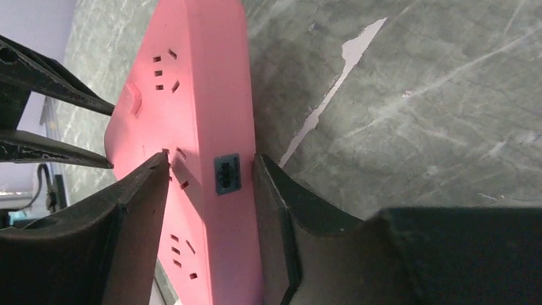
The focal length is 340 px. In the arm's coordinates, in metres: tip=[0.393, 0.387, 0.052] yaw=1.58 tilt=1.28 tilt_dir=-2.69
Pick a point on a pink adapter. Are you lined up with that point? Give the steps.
Pink adapter: pixel (182, 114)
Spot straight below the gripper: (211, 160)
Error right in the picture ≈ 0.008 m, after correcting for the viewing angle (in raw pixels, the point is left of the landing spot)
Error up in the picture ≈ 0.017 m
Picture right, in the arm's axes = (cos(yaw), sin(yaw)) = (cos(1.58), sin(1.58)) = (-0.009, 1.000)
Picture up, in the arm's axes = (-sin(yaw), cos(yaw)) = (-1.000, -0.009)
Move = error right × picture right + error up × picture up = 0.008 × (-0.009, 1.000) + 0.017 × (-1.000, -0.009) = (-0.017, 0.008) m
Goal = tip + move = (0.393, 0.387) + (-0.017, 0.008) = (0.376, 0.395) m
Length of the move = √((-0.017)² + 0.008²) = 0.019 m
Lined up (within 0.02 m)? 0.019 < 0.02, so yes
